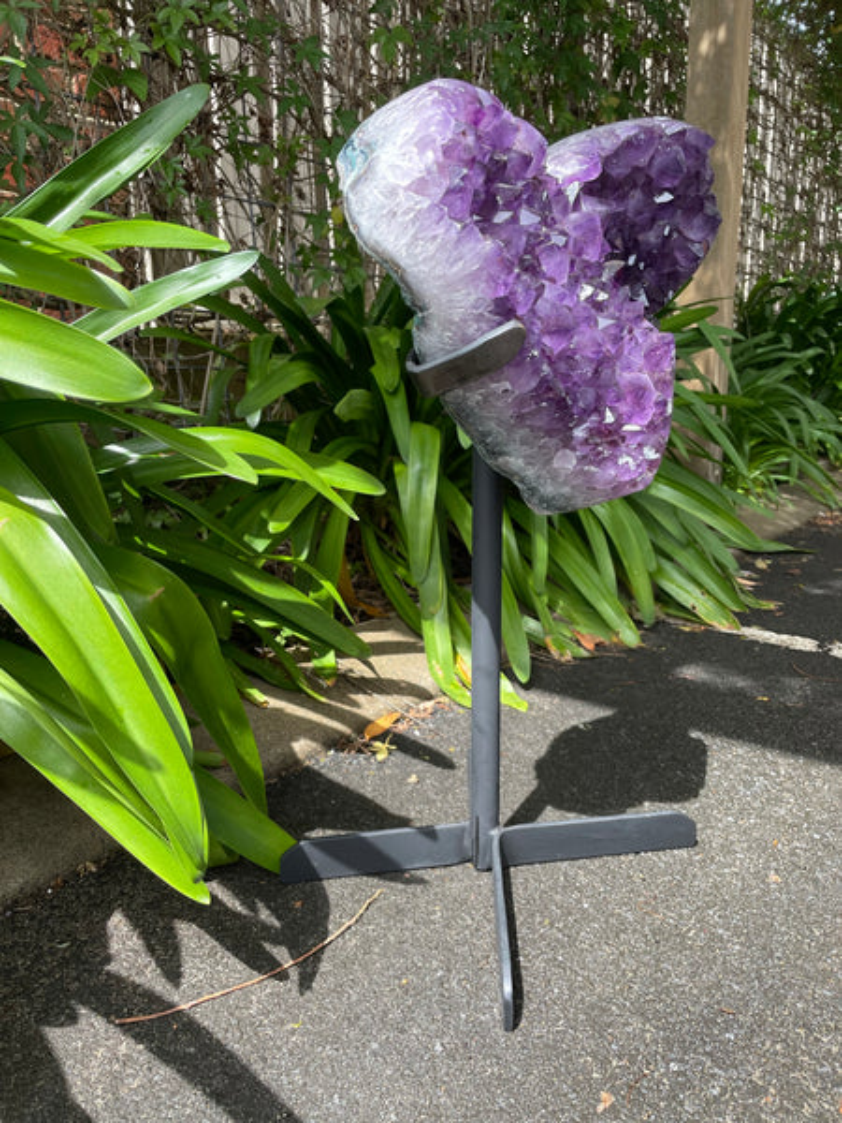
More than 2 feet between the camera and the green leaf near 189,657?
yes
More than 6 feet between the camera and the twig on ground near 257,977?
no
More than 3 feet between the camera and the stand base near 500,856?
yes
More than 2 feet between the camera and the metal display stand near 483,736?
yes
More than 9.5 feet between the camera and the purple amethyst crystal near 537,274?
no
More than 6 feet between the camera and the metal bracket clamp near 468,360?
no
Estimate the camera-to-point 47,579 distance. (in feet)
4.0 feet
